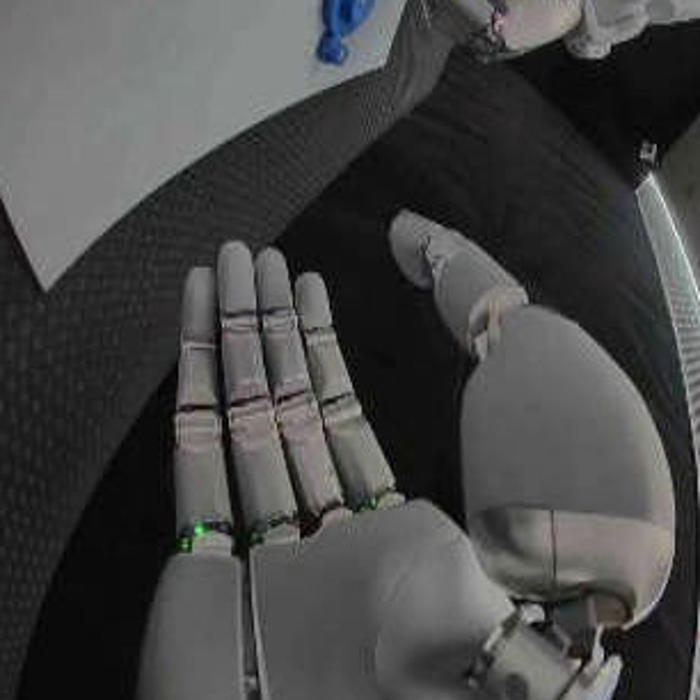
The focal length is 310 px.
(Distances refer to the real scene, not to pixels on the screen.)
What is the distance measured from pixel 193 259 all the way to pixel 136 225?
7.6 cm

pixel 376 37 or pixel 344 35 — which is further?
pixel 376 37

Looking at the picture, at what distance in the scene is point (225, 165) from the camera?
212 mm

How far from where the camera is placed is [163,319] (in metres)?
0.237

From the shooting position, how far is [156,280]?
207 millimetres

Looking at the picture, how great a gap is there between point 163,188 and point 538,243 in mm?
1272

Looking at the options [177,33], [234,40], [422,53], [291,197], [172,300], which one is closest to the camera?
[177,33]

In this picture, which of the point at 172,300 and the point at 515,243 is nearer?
the point at 172,300

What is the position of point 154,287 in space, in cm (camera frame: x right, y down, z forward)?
(-14.8, -3.5, 20.8)

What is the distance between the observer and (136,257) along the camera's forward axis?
0.176 m

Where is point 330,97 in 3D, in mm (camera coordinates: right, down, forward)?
(-28, -215, 287)

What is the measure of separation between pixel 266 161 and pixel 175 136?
123mm

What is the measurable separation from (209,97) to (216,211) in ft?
0.302

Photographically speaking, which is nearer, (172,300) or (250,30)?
(250,30)

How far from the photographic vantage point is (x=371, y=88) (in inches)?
14.21

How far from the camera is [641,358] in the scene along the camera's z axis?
3.010 ft

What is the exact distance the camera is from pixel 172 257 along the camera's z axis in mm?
212

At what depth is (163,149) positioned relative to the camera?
14.4 cm

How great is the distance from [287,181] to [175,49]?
0.684 feet

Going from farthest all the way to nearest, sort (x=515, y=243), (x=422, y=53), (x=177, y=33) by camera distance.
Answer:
(x=515, y=243) → (x=422, y=53) → (x=177, y=33)

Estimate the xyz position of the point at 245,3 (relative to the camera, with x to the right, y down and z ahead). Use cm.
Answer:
(-6.6, -15.0, 12.5)

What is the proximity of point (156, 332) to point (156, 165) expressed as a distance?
0.124 m

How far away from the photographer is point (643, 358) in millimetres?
917
